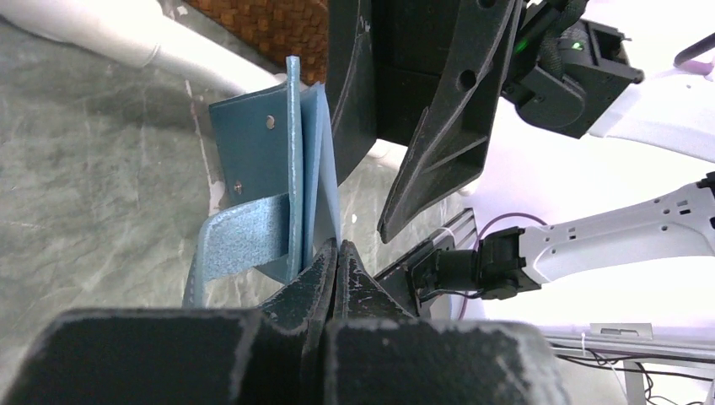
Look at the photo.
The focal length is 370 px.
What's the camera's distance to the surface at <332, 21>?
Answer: 0.186 m
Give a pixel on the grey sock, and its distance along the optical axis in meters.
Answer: The camera can't see the grey sock from here.
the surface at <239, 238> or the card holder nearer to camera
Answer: the surface at <239, 238>
